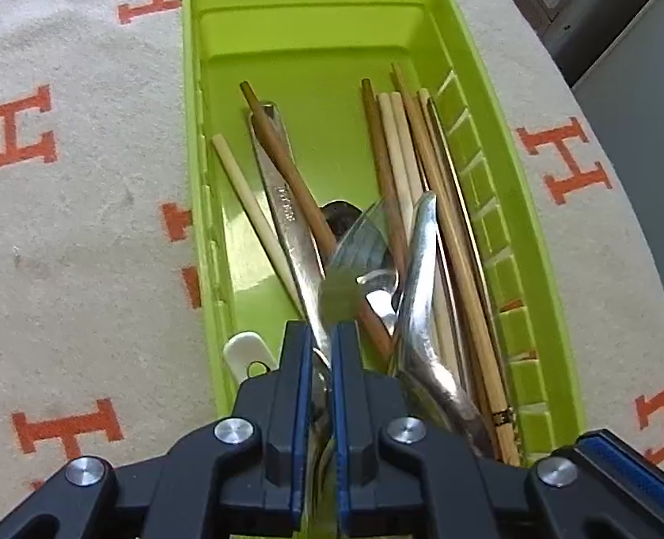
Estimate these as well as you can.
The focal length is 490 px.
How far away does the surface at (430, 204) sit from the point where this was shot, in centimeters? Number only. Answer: 19.1
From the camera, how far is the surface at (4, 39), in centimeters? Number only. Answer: 19.7
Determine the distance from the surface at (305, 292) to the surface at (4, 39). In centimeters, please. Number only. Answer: 21.0
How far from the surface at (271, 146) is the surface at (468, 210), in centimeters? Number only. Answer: 8.7
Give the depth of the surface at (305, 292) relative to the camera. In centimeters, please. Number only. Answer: 18.0
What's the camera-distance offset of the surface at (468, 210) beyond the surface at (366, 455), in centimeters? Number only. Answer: 12.1
